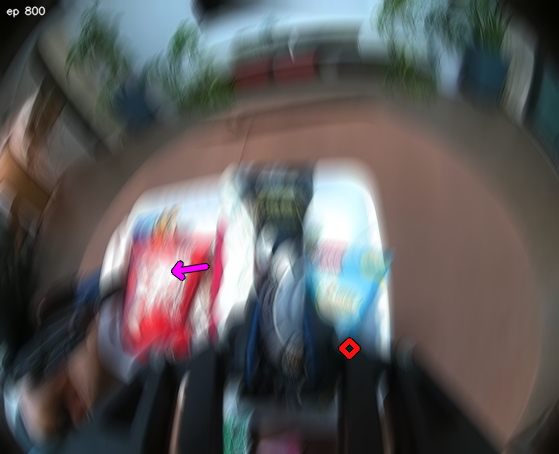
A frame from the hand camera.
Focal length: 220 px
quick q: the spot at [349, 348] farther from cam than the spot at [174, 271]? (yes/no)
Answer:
No
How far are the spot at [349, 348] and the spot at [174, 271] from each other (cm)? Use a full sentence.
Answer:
The spot at [174, 271] lies at a distance from the spot at [349, 348] of about 13.6 cm.
